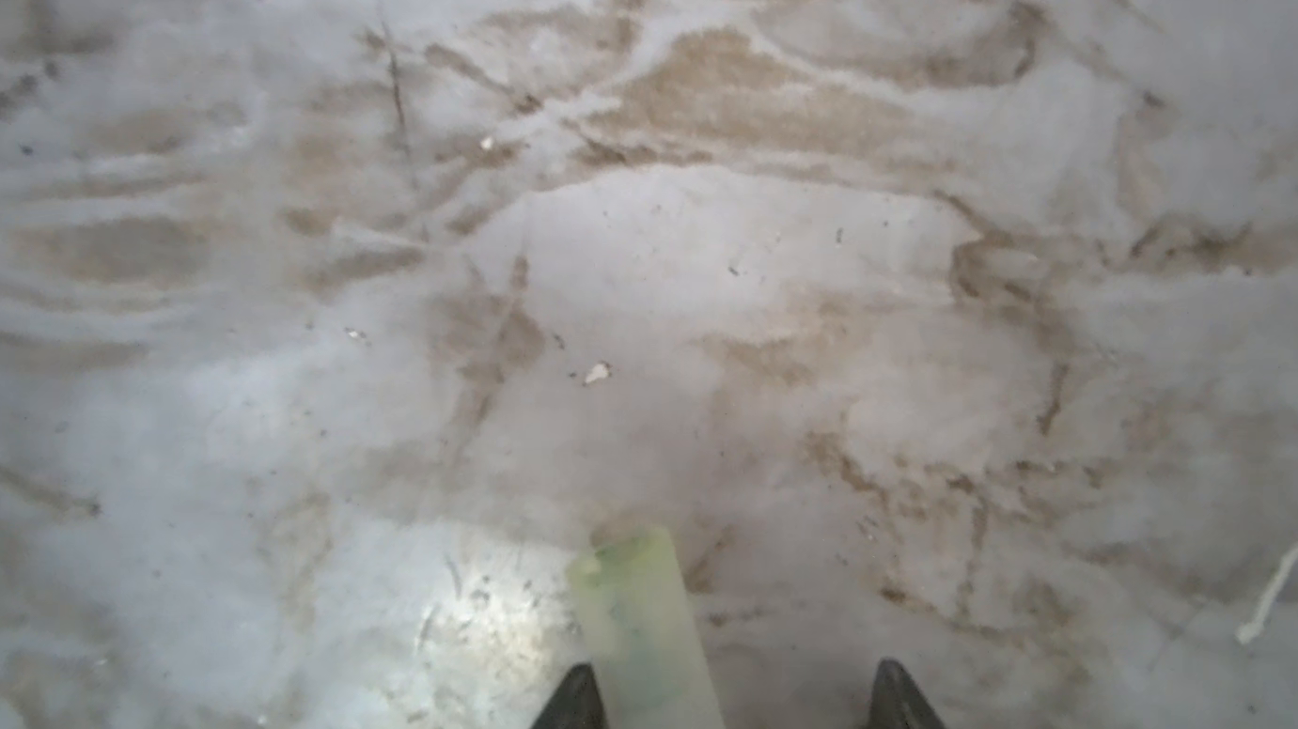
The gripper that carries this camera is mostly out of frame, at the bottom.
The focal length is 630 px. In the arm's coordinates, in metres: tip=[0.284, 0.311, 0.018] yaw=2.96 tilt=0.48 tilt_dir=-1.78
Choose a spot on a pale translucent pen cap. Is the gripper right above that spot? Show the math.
Pale translucent pen cap: pixel (656, 686)
Where the gripper would land: (742, 690)
Offset right in the image ≈ -0.013 m
Offset up in the image ≈ 0.002 m
Image right, in the arm's axes = (cos(yaw), sin(yaw)) = (cos(2.96), sin(2.96)) = (-0.984, 0.181)
Image up, in the arm's axes = (-sin(yaw), cos(yaw)) = (-0.181, -0.984)
Move = offset right · image right + offset up · image up = -0.013 · (-0.984, 0.181) + 0.002 · (-0.181, -0.984) = (0.012, -0.004) m
Goal = tip + move = (0.284, 0.311) + (0.012, -0.004) = (0.296, 0.307) m
Distance to move = √(0.012² + (-0.004)²) = 0.013 m
Lined up (within 0.02 m)? 0.013 < 0.02, so yes
